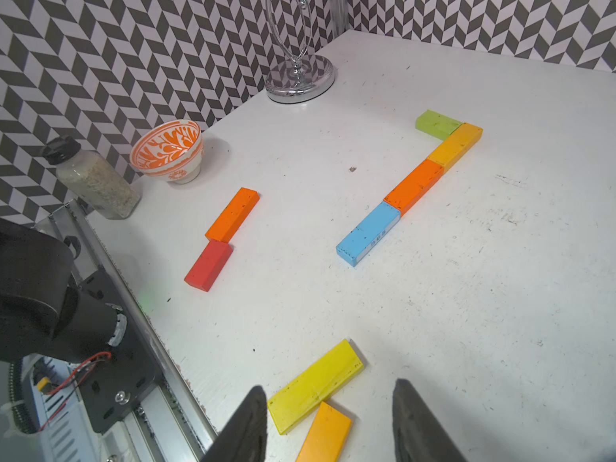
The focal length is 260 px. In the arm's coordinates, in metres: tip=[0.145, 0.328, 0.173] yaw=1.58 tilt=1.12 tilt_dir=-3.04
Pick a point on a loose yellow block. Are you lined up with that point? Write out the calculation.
Loose yellow block: pixel (304, 392)
Spot straight below the gripper: (349, 435)
Gap right in the picture ≈ -0.037 m
Gap up in the picture ≈ 0.028 m
Picture right, in the arm's axes = (cos(yaw), sin(yaw)) = (cos(1.58), sin(1.58)) = (-0.009, 1.000)
Picture up, in the arm's axes = (-sin(yaw), cos(yaw)) = (-1.000, -0.009)
Move = gap right × picture right + gap up × picture up = -0.037 × (-0.009, 1.000) + 0.028 × (-1.000, -0.009) = (-0.028, -0.037) m
Target = tip + move = (0.145, 0.328) + (-0.028, -0.037) = (0.117, 0.291) m
Distance to move = √((-0.028)² + (-0.037)²) = 0.046 m
Lined up (within 0.02 m)? 0.046 ≥ 0.02, so no
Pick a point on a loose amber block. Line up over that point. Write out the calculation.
Loose amber block: pixel (323, 441)
Spot straight below the gripper: (349, 435)
Gap right in the picture ≈ -0.021 m
Gap up in the picture ≈ -0.004 m
Picture right, in the arm's axes = (cos(yaw), sin(yaw)) = (cos(1.58), sin(1.58)) = (-0.009, 1.000)
Picture up, in the arm's axes = (-sin(yaw), cos(yaw)) = (-1.000, -0.009)
Move = gap right × picture right + gap up × picture up = -0.021 × (-0.009, 1.000) + (-0.004) × (-1.000, -0.009) = (0.004, -0.021) m
Target = tip + move = (0.145, 0.328) + (0.004, -0.021) = (0.149, 0.307) m
Distance to move = √(0.004² + (-0.021)²) = 0.021 m
Lined up before moving (within 0.02 m)? 0.021 ≥ 0.02, so no
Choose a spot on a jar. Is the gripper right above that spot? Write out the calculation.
Jar: pixel (95, 180)
Spot straight below the gripper: (349, 435)
Gap right in the picture ≈ -0.328 m
Gap up in the picture ≈ 0.273 m
Picture right, in the arm's axes = (cos(yaw), sin(yaw)) = (cos(1.58), sin(1.58)) = (-0.009, 1.000)
Picture up, in the arm's axes = (-sin(yaw), cos(yaw)) = (-1.000, -0.009)
Move = gap right × picture right + gap up × picture up = -0.328 × (-0.009, 1.000) + 0.273 × (-1.000, -0.009) = (-0.270, -0.330) m
Target = tip + move = (0.145, 0.328) + (-0.270, -0.330) = (-0.125, -0.002) m
Distance to move = √((-0.270)² + (-0.330)²) = 0.426 m
Lined up (within 0.02 m)? 0.426 ≥ 0.02, so no
